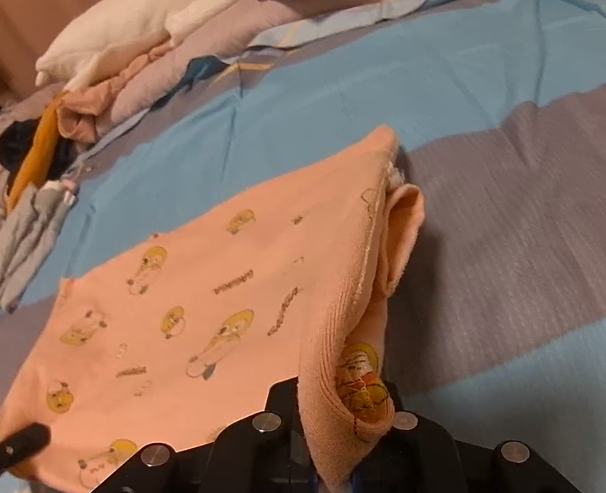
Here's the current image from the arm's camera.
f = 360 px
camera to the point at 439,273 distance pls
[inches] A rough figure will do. ~7 in
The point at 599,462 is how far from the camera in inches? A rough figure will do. ~4 in
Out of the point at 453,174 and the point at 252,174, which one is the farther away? The point at 252,174
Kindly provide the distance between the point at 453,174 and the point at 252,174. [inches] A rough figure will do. ~7 in
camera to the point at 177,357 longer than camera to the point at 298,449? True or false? True
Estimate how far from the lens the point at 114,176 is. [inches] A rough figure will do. ~19 in
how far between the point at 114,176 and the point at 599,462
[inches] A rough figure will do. ~23 in
